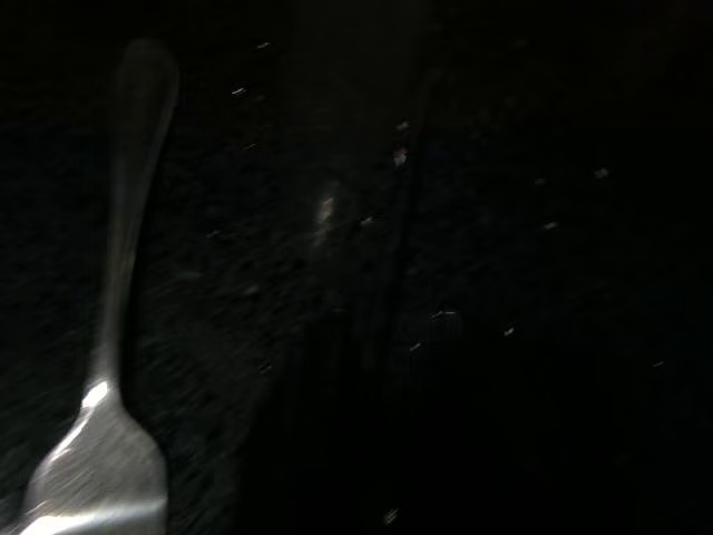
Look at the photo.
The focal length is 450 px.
| pixel (86, 105) camera range | 15.2 cm. |
| pixel (174, 95) camera range | 15.5 cm. |
| pixel (204, 194) camera range | 14.7 cm. |
| pixel (240, 137) camera range | 15.2 cm. |
